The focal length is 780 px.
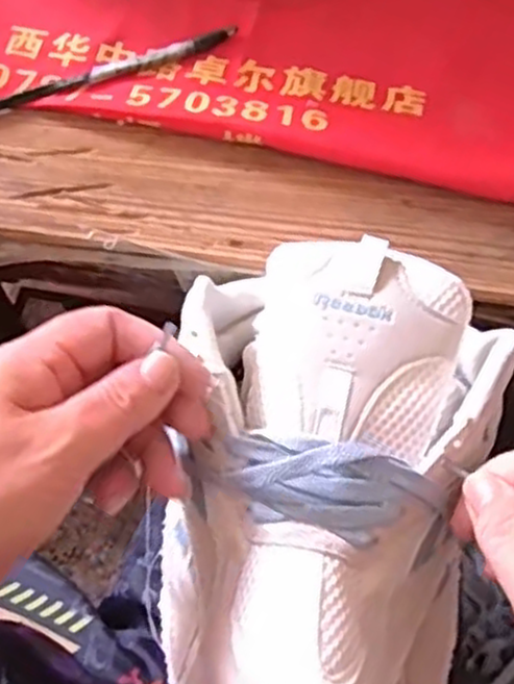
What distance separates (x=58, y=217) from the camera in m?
0.38

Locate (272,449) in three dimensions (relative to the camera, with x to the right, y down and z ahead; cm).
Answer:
(0.5, 4.0, 31.3)

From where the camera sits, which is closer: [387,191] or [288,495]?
[288,495]

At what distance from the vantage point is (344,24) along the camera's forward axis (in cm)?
43.0

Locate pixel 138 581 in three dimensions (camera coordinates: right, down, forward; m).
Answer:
(-0.058, 0.114, 0.389)

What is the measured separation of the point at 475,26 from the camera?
0.43 m

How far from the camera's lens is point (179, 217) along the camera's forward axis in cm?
38.8

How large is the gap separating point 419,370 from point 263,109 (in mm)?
160

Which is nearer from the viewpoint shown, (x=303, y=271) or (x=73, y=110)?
(x=303, y=271)

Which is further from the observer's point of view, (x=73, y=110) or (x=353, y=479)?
(x=73, y=110)

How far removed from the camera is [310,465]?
30.4 cm

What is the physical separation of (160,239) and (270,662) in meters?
0.20

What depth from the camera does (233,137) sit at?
39.1cm

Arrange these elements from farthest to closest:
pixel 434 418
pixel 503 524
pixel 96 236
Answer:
pixel 96 236
pixel 434 418
pixel 503 524

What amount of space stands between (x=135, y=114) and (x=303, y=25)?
0.362ft

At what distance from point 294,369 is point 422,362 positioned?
0.164ft

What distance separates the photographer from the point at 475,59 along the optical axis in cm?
42.4

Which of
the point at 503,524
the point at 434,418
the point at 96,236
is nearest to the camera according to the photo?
the point at 503,524

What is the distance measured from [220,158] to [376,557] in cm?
20.3

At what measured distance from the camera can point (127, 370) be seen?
298 millimetres

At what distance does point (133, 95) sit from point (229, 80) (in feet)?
0.17

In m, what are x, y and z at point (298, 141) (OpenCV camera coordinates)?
(0.021, -0.102, 0.392)

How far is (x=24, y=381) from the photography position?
27.4 centimetres
